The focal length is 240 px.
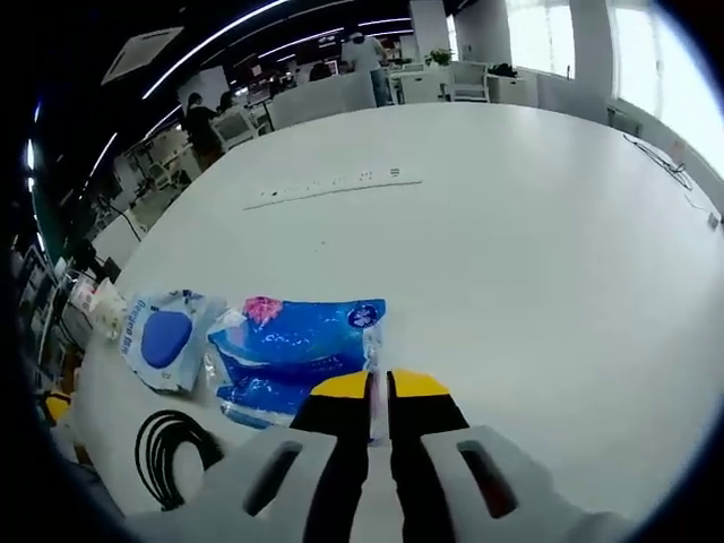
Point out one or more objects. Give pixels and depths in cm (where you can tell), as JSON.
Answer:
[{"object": "long white power strip", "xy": [334, 187], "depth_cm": 34.2}, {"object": "small blue packet", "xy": [300, 356], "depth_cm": 14.5}, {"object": "coiled black cable", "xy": [170, 453]}]

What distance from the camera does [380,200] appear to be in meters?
0.29

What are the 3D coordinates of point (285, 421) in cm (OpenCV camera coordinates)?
(-5.9, 10.7, 13.0)

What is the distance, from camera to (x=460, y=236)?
8.93 inches

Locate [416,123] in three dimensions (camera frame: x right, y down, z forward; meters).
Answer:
(0.109, -0.350, 0.511)

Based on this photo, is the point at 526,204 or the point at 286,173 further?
the point at 286,173

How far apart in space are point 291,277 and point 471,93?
312.5 cm

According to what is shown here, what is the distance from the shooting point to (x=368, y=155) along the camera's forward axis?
1.331ft

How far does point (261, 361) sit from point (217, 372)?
0.199ft

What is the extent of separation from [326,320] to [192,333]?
16.0cm

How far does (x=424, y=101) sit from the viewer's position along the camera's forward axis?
2350 mm

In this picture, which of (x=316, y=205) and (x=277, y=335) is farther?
(x=316, y=205)

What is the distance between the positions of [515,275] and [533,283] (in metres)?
0.02

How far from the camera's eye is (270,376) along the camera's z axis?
0.15 metres

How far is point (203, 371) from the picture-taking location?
168 millimetres

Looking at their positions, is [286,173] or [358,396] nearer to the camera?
[358,396]

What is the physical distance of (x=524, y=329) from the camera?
0.15 meters

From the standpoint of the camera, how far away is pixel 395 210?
0.27 m
